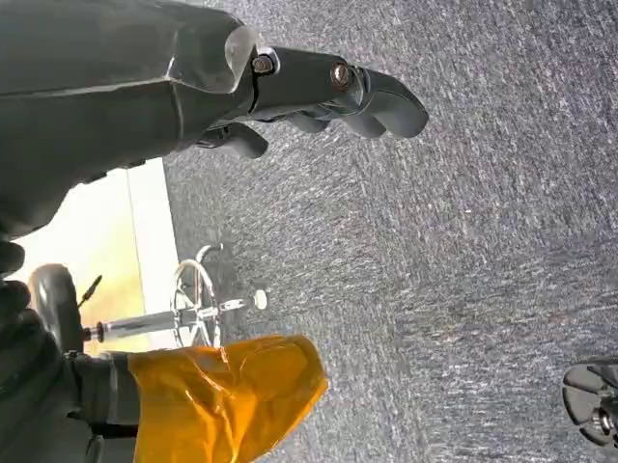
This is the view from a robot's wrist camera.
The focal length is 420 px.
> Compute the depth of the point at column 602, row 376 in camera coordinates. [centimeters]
49.4 cm.
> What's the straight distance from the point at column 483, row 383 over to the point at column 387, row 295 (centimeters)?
21.7 cm.
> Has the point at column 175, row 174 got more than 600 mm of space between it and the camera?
Yep.
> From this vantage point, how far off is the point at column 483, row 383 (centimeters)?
63.3 cm.
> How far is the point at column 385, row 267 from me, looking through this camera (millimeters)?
766 mm.
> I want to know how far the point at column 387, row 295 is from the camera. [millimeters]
767 mm.
